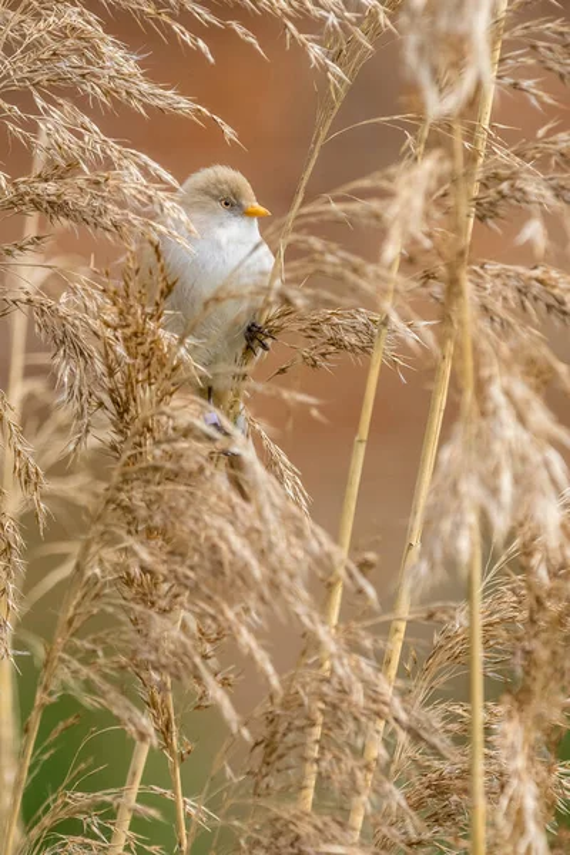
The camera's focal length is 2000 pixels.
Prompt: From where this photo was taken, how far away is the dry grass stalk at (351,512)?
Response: ~630 mm.

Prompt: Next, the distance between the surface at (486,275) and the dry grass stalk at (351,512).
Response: ~112 mm.

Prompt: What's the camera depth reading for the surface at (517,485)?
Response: ~521 mm.

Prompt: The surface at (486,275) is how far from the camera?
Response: ~549 mm.

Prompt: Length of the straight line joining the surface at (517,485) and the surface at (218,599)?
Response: ~89 mm.

